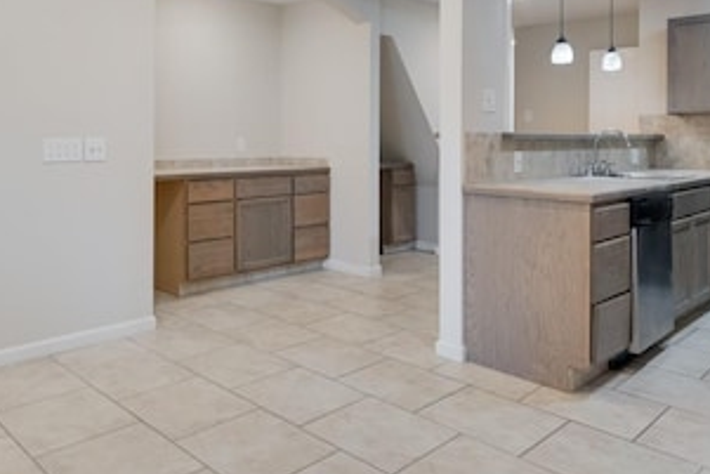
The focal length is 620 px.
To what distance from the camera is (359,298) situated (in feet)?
15.7

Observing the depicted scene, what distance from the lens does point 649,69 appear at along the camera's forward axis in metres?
5.86

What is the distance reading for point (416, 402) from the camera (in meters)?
3.06

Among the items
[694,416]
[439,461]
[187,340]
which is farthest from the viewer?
[187,340]

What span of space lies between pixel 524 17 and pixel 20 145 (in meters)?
5.96

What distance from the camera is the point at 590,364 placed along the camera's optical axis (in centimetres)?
321

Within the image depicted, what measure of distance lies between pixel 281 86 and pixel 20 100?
3141 mm

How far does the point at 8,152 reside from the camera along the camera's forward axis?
298 centimetres

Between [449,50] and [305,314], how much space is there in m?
1.98

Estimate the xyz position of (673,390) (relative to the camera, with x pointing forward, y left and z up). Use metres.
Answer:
(3.42, -1.46, -0.68)

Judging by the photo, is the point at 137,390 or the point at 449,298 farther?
the point at 449,298

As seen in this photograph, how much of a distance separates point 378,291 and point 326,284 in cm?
44

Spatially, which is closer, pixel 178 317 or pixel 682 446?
pixel 682 446

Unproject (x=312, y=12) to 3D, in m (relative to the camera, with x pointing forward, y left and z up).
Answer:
(5.51, 0.40, 2.07)

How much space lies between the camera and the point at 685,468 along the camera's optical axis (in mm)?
2661

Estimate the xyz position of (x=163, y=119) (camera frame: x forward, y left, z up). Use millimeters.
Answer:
(4979, 1621, 991)

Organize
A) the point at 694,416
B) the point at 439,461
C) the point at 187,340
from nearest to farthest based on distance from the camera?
the point at 439,461 < the point at 694,416 < the point at 187,340

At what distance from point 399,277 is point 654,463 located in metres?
2.99

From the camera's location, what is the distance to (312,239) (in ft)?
18.2

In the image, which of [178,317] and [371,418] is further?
[178,317]

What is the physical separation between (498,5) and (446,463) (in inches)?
94.8

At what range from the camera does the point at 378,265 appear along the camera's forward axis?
18.2 ft

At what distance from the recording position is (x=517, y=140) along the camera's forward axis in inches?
151
